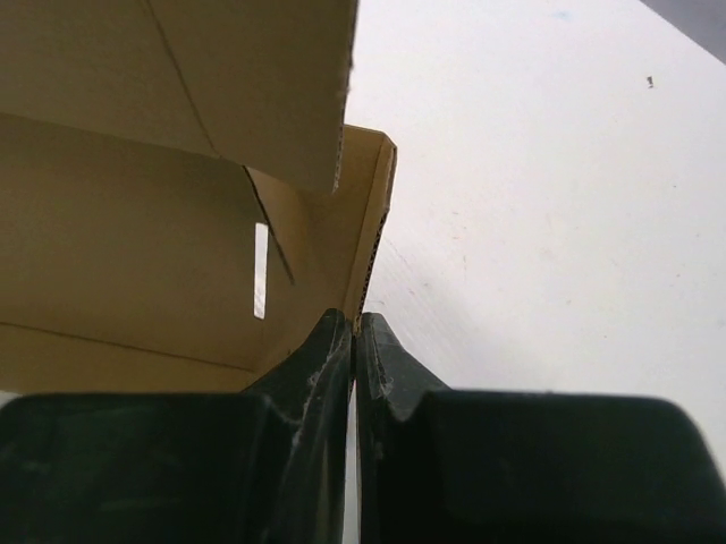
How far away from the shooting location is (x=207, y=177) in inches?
6.00

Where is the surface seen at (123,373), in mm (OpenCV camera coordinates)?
(-109, 48, 203)

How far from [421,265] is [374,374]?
0.511ft

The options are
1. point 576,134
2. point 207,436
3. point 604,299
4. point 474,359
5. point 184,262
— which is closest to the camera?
point 207,436

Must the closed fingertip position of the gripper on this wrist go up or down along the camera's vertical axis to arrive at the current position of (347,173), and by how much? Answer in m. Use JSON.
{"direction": "up", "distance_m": 0.047}

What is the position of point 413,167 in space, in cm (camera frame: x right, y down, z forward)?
(3.2, -6.1, 26.9)

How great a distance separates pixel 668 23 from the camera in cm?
37.2

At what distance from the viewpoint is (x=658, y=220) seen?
272mm

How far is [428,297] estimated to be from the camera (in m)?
0.234

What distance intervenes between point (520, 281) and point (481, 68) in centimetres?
16.5

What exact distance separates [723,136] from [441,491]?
0.393 meters

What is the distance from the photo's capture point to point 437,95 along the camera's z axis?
0.978ft

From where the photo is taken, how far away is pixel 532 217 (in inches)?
10.36

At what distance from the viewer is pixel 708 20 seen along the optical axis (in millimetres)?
380

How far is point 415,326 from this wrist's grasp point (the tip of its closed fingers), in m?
0.083

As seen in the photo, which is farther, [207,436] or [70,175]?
[70,175]

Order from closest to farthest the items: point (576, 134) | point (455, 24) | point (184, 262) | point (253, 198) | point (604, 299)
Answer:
1. point (253, 198)
2. point (184, 262)
3. point (604, 299)
4. point (576, 134)
5. point (455, 24)

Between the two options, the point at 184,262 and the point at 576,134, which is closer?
the point at 184,262

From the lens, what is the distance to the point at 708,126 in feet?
1.032

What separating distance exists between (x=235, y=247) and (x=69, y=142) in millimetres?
65

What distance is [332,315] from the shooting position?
0.452ft

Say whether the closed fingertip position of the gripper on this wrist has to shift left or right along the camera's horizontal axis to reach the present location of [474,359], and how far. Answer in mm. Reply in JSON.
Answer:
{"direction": "right", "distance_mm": 60}

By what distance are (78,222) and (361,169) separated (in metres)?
0.114

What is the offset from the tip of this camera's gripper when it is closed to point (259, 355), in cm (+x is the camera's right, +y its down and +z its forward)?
(-4.4, 2.1, 5.4)

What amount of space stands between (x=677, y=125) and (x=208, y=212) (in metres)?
0.327

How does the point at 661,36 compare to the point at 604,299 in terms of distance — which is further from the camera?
the point at 661,36

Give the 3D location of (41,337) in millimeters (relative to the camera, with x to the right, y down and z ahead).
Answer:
(-149, 32, 206)
